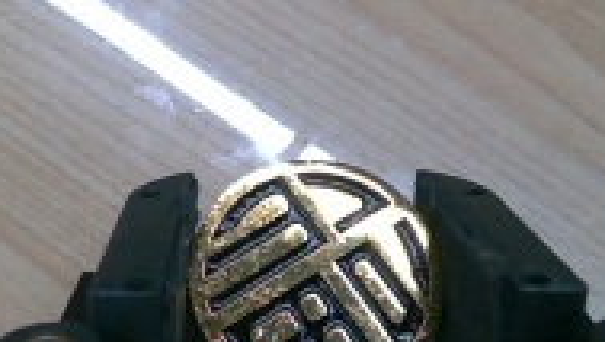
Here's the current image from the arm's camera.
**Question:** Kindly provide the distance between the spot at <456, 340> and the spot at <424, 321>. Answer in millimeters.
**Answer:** roughly 4 mm

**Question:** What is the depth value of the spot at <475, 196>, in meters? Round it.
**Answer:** roughly 0.09 m

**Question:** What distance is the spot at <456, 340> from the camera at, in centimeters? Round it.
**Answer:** roughly 8 cm

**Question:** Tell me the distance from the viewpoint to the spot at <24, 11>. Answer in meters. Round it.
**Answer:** roughly 0.13 m

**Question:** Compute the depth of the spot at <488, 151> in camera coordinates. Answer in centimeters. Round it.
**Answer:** roughly 13 cm

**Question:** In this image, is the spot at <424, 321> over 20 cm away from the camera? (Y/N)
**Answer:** N

